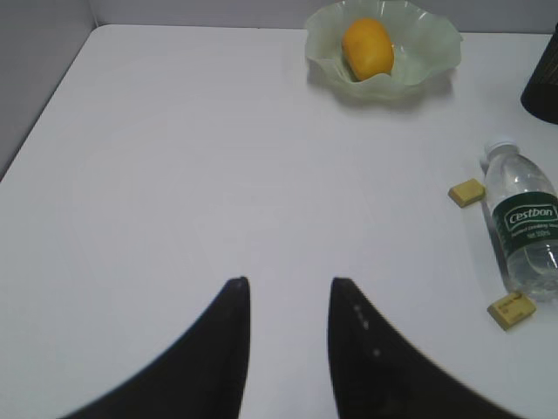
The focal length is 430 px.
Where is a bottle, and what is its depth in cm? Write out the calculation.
Pixel: (521, 201)
Opposite edges: (506, 140), (547, 299)
Apparent size = √((547 - 506)² + (299 - 140)²) = 164 px
Physical size ≈ 16.1 cm
Depth = focal length × physical size / apparent size = 430 × 16.1 / 164 = 42.2 cm
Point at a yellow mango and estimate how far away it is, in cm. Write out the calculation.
Pixel: (367, 43)
Opposite edges: (343, 53), (390, 42)
Apparent size = √((390 - 343)² + (53 - 42)²) = 48 px
Physical size ≈ 6.5 cm
Depth = focal length × physical size / apparent size = 430 × 6.5 / 48 = 58.2 cm
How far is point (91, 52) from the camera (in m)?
0.631
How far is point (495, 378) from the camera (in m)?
0.335
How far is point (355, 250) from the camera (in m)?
0.410
